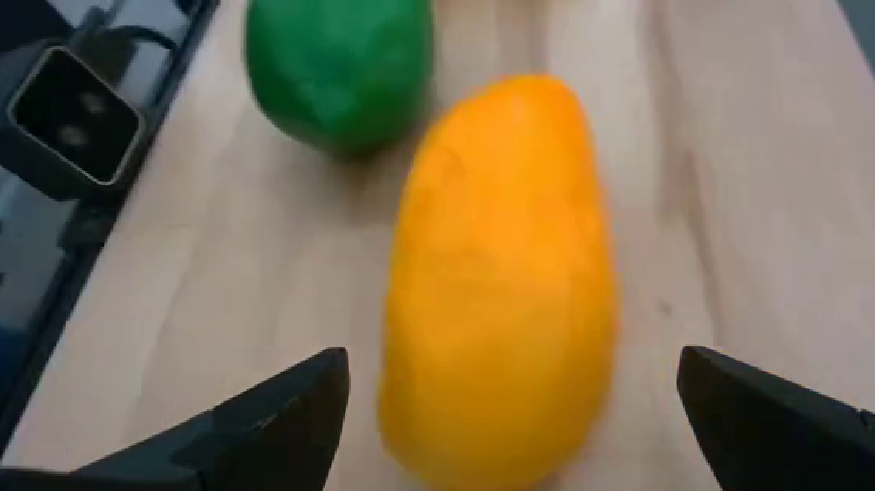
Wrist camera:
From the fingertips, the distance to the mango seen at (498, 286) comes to 1.9 cm.
